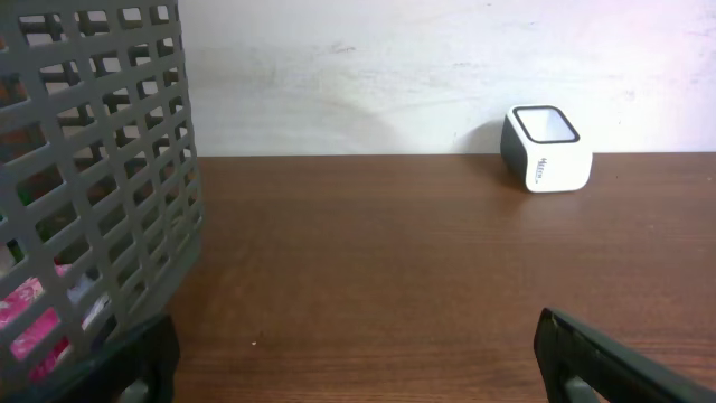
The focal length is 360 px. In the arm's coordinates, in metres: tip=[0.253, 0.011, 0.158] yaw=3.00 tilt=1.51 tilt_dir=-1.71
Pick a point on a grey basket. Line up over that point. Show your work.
Grey basket: at (68, 141)
Spot straight below the gripper: below the picture
Error right in the picture ≈ -0.153 m
Error up in the picture ≈ 0.116 m
Picture right, in the arm's axes = (cos(yaw), sin(yaw)) = (cos(3.00), sin(3.00)) = (-0.990, 0.141)
Picture up, in the arm's axes = (-sin(yaw), cos(yaw)) = (-0.141, -0.990)
Move = error right × picture right + error up × picture up = -0.153 × (-0.990, 0.141) + 0.116 × (-0.141, -0.990) = (0.135, -0.136) m
Goal = tip + move = (0.253, 0.011) + (0.135, -0.136) = (0.388, -0.125) m
Distance to move = √(0.135² + (-0.136)²) = 0.192 m
Lined up to begin with (within 0.02 m)? 0.192 ≥ 0.02, so no
